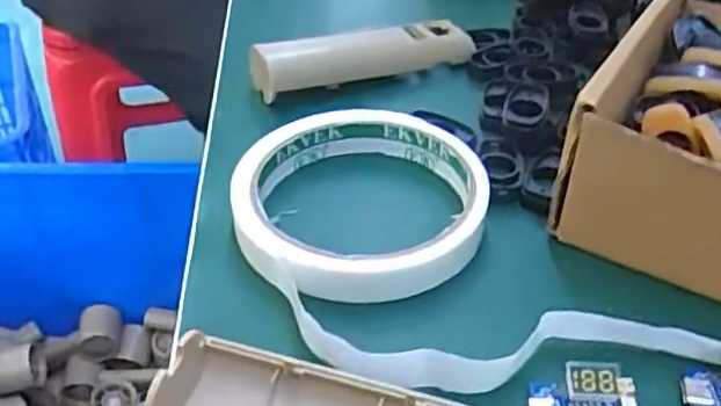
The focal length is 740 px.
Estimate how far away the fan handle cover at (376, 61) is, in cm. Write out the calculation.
Edges: (250, 77), (468, 34)
True size ≈ 10.4 cm
Size in the image = √((468 − 250)² + (77 − 34)²) = 222 px
Depth = focal length × true size ÷ size in the image = 740 × 10.4 ÷ 222 = 34.7 cm
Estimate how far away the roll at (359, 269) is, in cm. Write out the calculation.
Edges: (229, 195), (490, 195)
True size ≈ 9.6 cm
Size in the image = 490 − 229 = 261 px
Depth = focal length × true size ÷ size in the image = 740 × 9.6 ÷ 261 = 27.2 cm
